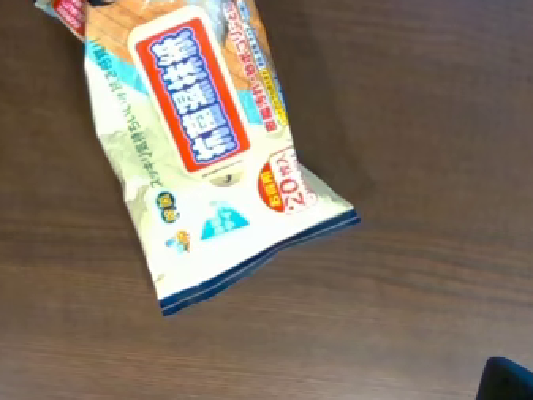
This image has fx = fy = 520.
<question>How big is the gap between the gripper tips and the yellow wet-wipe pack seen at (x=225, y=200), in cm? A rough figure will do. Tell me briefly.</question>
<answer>About 23 centimetres from the yellow wet-wipe pack seen at (x=225, y=200).</answer>
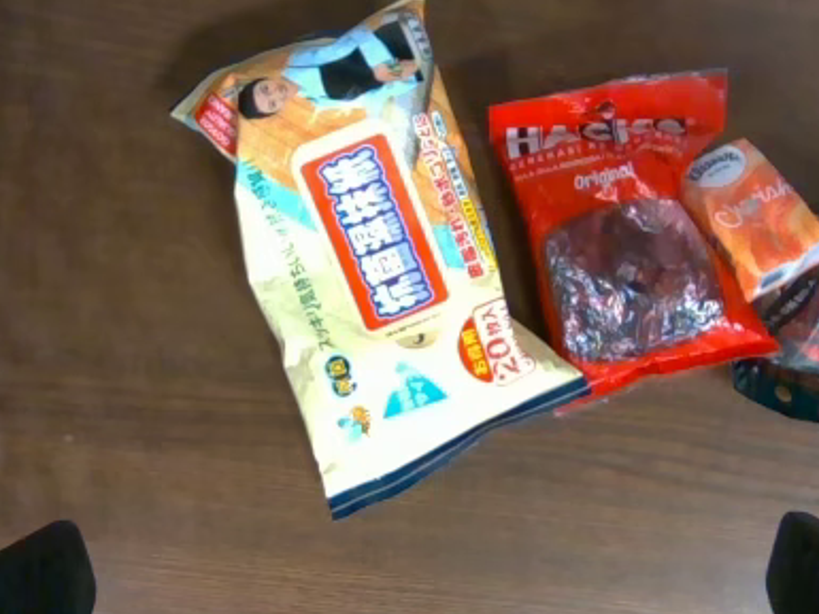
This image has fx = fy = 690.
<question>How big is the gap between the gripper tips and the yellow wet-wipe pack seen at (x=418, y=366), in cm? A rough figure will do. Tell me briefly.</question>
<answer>About 23 centimetres from the yellow wet-wipe pack seen at (x=418, y=366).</answer>
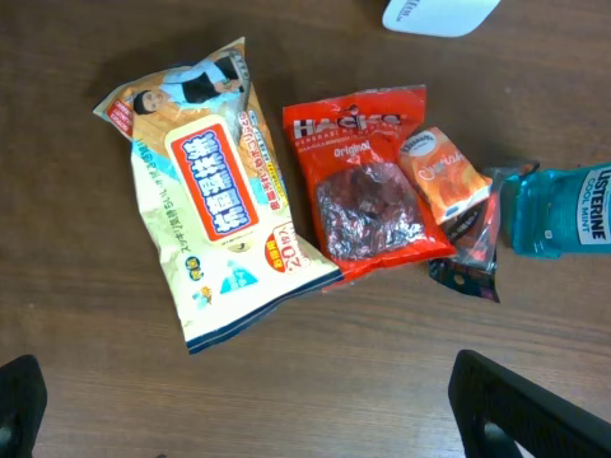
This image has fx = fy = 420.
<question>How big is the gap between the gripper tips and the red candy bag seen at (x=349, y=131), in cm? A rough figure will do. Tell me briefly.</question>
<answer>About 28 centimetres from the red candy bag seen at (x=349, y=131).</answer>
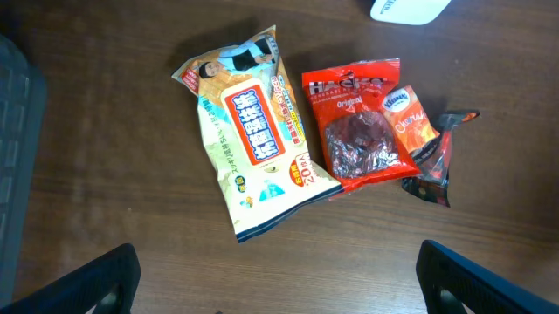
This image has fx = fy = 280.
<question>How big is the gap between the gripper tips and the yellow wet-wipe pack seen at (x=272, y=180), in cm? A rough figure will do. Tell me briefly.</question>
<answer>About 23 centimetres from the yellow wet-wipe pack seen at (x=272, y=180).</answer>
